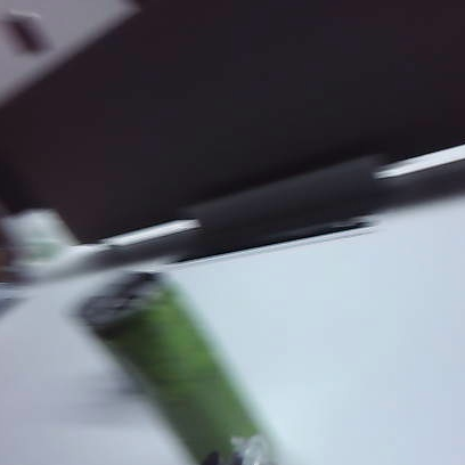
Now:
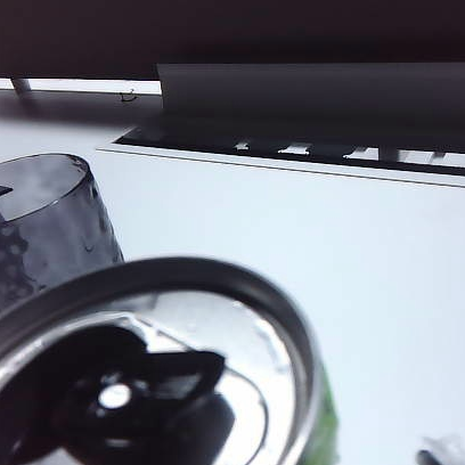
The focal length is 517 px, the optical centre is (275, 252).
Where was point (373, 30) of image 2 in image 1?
[301, 154]
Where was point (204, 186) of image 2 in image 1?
[216, 274]
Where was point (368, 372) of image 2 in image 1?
[282, 339]
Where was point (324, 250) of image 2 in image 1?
[274, 290]
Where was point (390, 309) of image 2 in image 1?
[300, 309]
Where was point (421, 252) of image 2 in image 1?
[323, 277]
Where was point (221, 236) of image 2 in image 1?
[223, 298]
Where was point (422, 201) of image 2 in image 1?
[332, 249]
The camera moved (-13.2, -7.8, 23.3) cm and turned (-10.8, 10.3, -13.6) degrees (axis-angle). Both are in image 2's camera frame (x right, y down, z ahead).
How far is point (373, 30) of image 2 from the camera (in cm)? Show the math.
Same point in image 1: (301, 154)
Lens distortion: small
Corrected for the turn = (301, 154) rotated by (10.8, -10.3, 13.6) degrees = (243, 46)
Disparity in x = 243 − 373 = -130 px
Pixels from centre = 243 − 275 = -32 px
Depth = (focal length × move right − pixels from centre × move ahead) ÷ disparity = (517 × (-13.2) − (-32) × 23.3) ÷ (-130) = (-6824.4 − (-745.6)) ÷ (-130) = -6078.8 ÷ (-130) = 46.8 cm
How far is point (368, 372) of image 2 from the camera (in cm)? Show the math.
Same point in image 1: (282, 339)
Lens distortion: small
Corrected for the turn = (282, 339) rotated by (10.8, -10.3, 13.6) degrees = (180, 230)
Disparity in x = 180 − 368 = -188 px
Pixels from centre = 180 − 275 = -95 px
Depth = (focal length × move right − pixels from centre × move ahead) ÷ disparity = (517 × (-13.2) − (-95) × 23.3) ÷ (-188) = (-6824.4 − (-2213.5)) ÷ (-188) = -4610.9 ÷ (-188) = 24.5 cm
